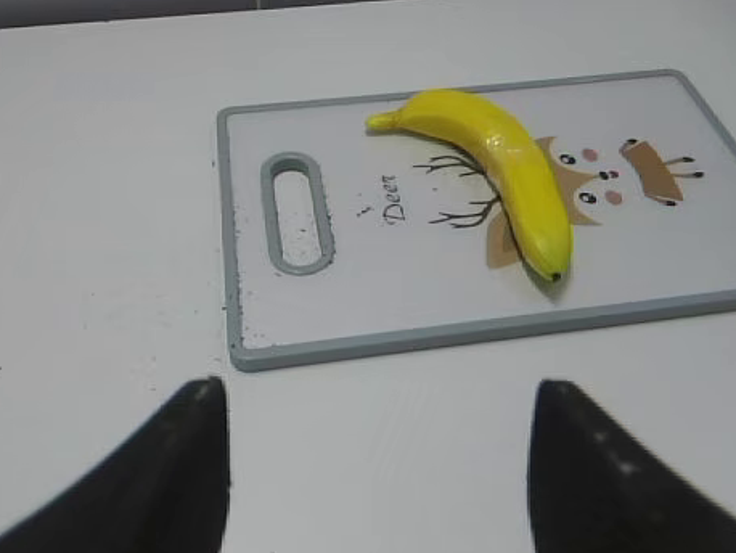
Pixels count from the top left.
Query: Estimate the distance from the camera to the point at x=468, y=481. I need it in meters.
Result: 0.401
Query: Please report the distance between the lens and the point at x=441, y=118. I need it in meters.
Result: 0.544
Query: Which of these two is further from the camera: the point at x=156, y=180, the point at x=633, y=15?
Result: point at x=633, y=15
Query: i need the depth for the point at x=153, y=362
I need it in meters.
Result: 0.452
